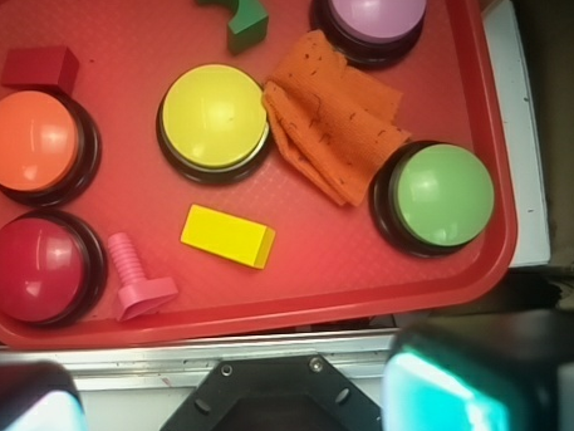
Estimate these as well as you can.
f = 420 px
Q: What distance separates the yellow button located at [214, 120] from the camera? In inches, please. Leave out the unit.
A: 10.8
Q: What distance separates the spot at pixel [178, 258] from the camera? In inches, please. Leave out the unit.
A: 11.8
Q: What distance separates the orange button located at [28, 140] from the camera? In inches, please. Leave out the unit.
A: 10.2
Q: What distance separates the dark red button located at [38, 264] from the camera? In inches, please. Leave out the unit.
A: 10.1
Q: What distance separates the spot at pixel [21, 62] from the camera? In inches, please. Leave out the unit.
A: 11.0
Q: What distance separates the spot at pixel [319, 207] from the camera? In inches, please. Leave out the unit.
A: 12.3
